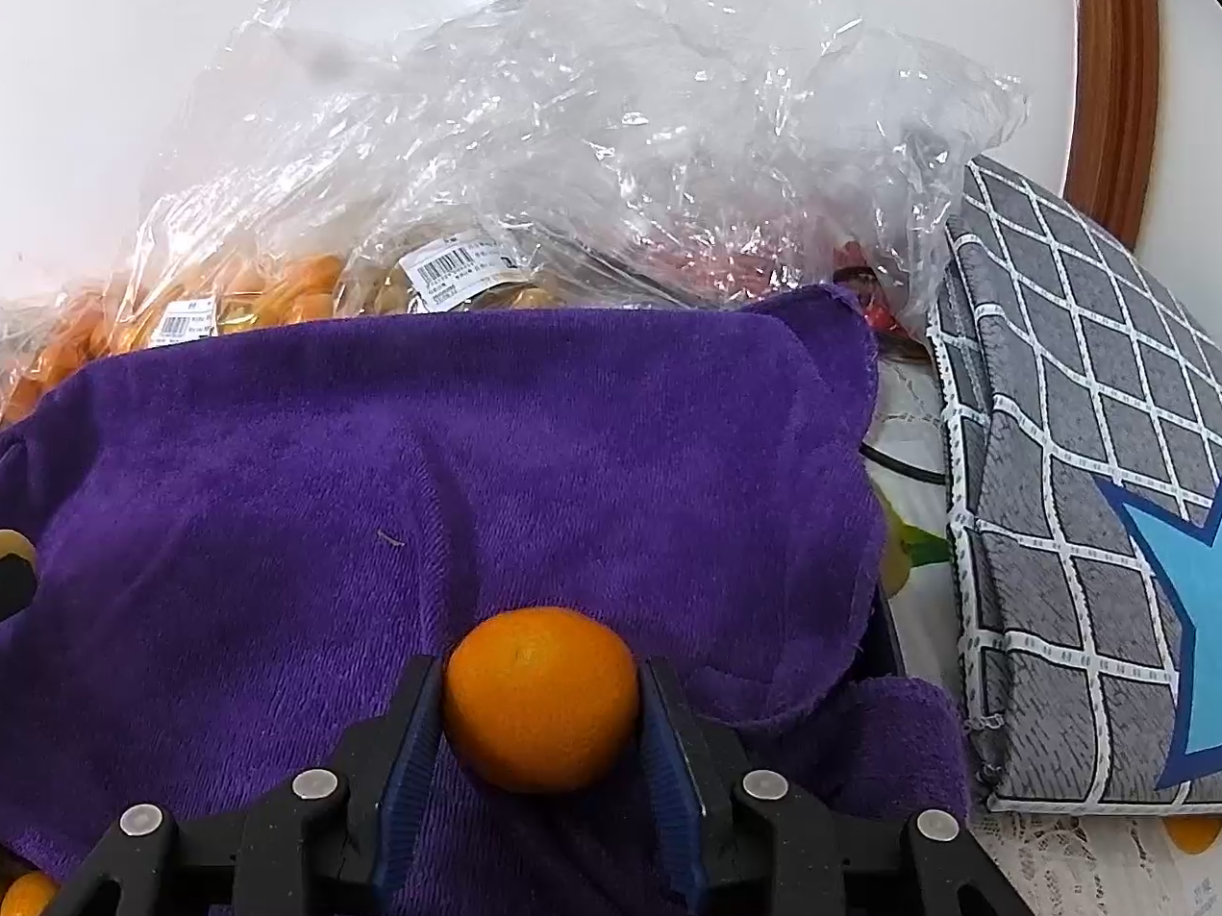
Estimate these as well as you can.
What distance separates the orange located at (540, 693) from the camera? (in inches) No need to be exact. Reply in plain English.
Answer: Approximately 4 inches.
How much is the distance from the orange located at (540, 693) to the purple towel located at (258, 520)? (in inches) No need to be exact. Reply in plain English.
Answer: roughly 5 inches
